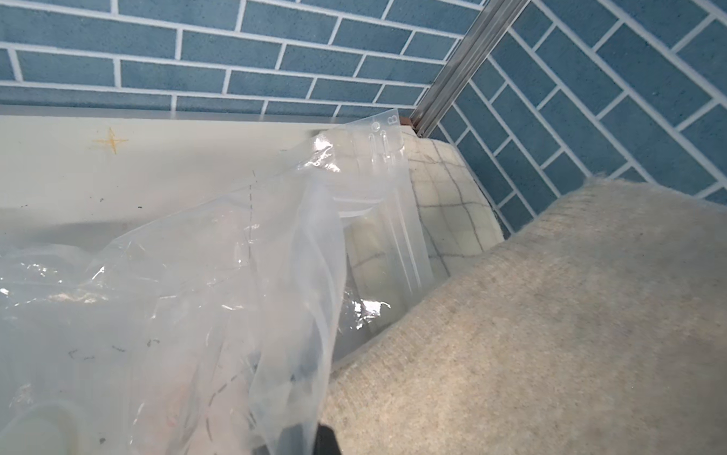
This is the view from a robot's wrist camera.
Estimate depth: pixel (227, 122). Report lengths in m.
0.431m
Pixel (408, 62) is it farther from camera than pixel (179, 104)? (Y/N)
Y
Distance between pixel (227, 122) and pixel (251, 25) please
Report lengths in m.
0.109m
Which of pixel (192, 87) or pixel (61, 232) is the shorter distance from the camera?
Pixel (61, 232)
